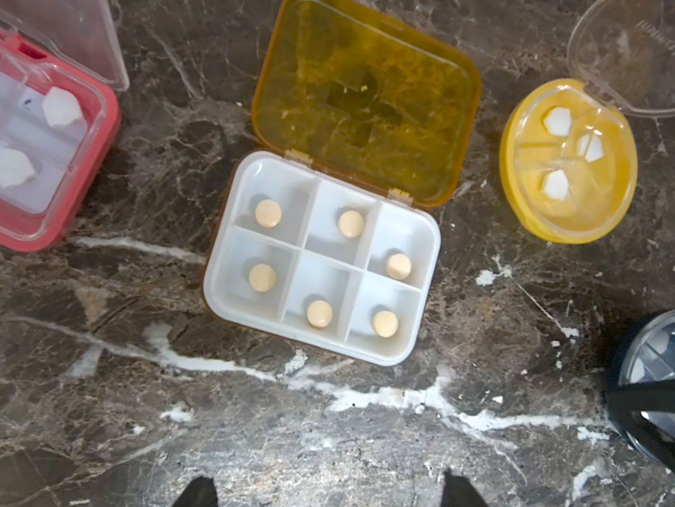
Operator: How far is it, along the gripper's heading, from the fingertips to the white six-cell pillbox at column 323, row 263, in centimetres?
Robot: 10.4
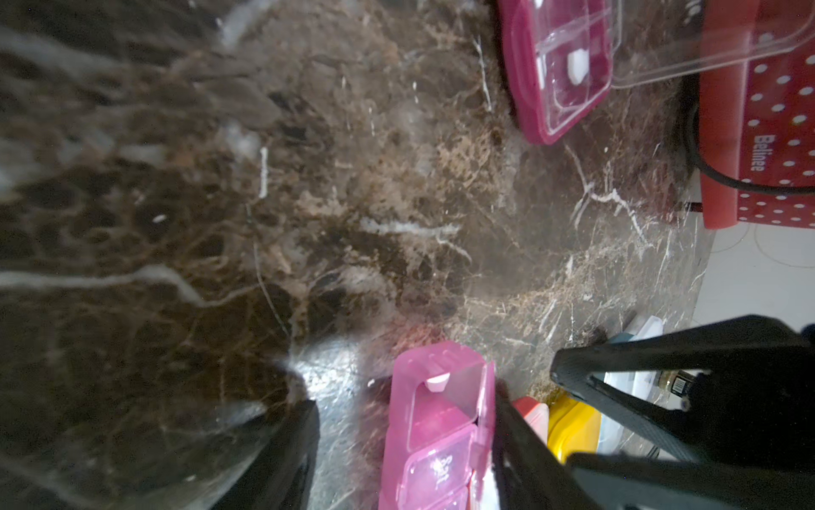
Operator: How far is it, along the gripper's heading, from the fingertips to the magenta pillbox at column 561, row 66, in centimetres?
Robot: 9.3
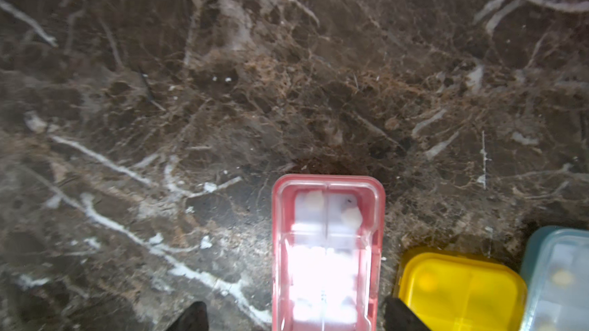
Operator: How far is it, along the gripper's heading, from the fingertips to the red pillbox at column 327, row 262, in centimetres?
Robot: 4.9
